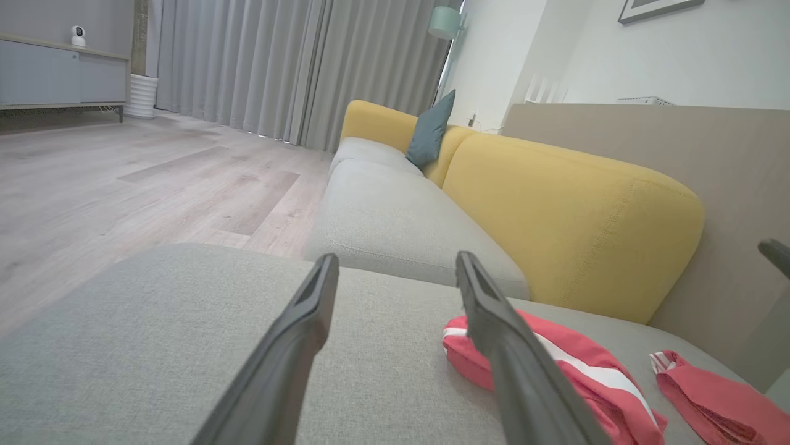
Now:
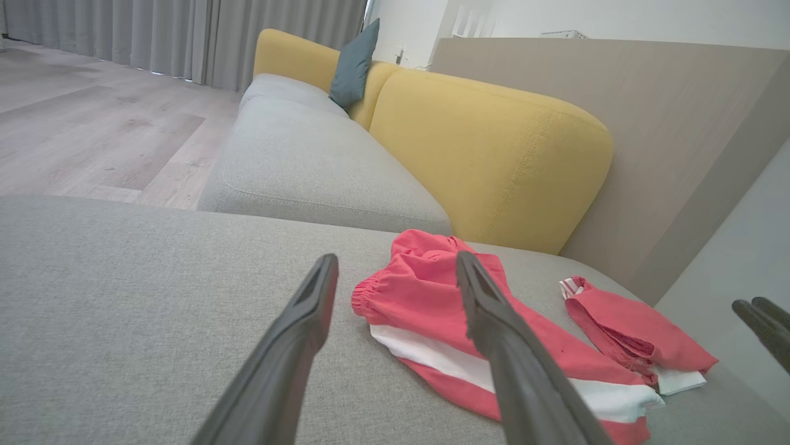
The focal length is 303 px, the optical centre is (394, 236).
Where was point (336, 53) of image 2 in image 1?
[413, 119]
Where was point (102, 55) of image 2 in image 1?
[222, 121]
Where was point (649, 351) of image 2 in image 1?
[750, 436]
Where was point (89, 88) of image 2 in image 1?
[212, 149]
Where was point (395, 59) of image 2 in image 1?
[468, 122]
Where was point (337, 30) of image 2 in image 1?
[414, 98]
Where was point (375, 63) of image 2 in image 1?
[450, 127]
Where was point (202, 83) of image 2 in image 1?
[297, 144]
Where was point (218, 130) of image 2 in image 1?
[309, 185]
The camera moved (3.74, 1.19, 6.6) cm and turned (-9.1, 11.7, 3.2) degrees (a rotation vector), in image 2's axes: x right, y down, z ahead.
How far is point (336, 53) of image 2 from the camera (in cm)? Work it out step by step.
Same point in image 1: (413, 119)
Lens distortion: small
Without the rotation = (413, 119) rotated by (9.1, -11.7, -3.2) degrees = (341, 59)
Parallax in y = 59 − 53 = 6 px, too small to triangulate
Depth by eye ≈ 248.1 cm
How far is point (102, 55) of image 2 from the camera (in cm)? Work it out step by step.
Same point in image 1: (222, 121)
Lens distortion: too large to triangulate
Depth by eye ≈ 259.9 cm
